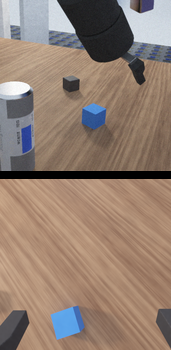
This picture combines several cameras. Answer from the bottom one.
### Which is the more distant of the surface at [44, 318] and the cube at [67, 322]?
the surface at [44, 318]

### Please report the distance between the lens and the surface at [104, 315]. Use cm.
22 cm

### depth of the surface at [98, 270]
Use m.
0.23 m

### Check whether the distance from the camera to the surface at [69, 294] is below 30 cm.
yes

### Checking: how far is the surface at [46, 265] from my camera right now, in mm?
252 mm

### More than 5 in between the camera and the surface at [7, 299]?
yes

